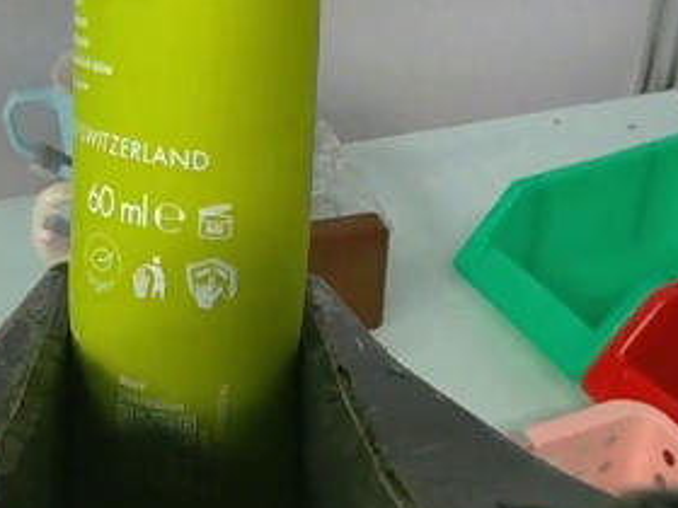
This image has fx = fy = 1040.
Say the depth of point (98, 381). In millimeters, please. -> 110mm.
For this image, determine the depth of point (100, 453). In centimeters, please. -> 8.4cm.
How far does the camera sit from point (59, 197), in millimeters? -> 634mm.
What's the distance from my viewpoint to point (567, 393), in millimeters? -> 634mm.
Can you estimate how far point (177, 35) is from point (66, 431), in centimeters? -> 3.9cm.
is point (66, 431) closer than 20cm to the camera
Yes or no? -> Yes.
